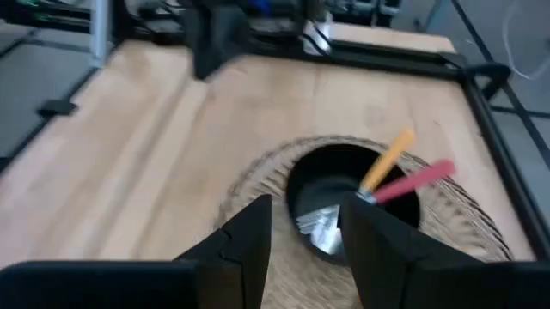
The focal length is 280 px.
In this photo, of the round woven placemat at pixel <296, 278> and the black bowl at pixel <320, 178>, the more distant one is the black bowl.
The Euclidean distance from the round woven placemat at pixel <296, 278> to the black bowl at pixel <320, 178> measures 5.4 inches.
